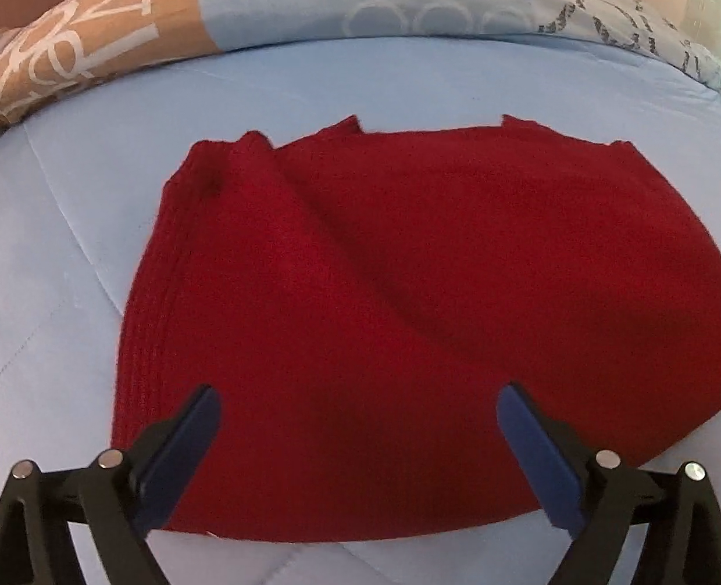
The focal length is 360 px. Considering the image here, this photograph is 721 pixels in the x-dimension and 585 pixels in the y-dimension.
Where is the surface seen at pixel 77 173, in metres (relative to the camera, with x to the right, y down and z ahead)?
(-0.322, -0.133, 0.296)

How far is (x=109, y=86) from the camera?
416 millimetres

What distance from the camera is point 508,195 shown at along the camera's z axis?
21.5cm

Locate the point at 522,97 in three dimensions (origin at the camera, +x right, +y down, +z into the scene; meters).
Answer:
(0.183, -0.217, 0.329)

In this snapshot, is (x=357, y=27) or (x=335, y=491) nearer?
(x=335, y=491)

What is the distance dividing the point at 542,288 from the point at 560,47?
52.7 centimetres

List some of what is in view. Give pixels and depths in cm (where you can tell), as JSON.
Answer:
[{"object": "red knit garment", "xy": [414, 278], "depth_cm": 18.4}, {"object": "light blue quilt", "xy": [36, 278]}]

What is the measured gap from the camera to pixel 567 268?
182mm

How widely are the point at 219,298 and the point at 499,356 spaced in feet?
0.473

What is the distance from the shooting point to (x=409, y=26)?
40.6 centimetres

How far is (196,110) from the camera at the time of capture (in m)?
0.333

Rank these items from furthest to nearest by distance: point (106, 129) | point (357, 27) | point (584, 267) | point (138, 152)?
point (357, 27) → point (106, 129) → point (138, 152) → point (584, 267)

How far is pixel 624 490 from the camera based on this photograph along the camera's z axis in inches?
2.01

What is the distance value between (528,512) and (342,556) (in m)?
0.090

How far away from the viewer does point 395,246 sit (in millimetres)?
195

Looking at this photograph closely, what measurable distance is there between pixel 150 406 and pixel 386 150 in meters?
0.226

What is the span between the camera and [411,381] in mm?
152

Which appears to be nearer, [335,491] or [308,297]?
[335,491]
